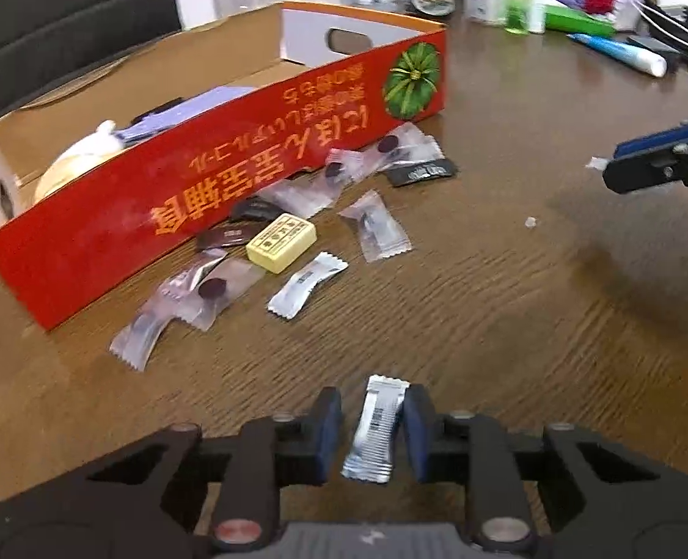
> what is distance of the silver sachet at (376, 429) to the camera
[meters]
It's about 0.160 meters away.
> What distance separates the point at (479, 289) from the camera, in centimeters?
Looks like 20.8 centimeters.
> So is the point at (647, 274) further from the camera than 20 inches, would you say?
no
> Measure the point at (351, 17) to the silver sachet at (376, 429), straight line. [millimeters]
352 millimeters or so.
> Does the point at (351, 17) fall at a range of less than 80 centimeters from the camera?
yes
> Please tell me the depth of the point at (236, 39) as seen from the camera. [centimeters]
It's 41.4 centimeters away.
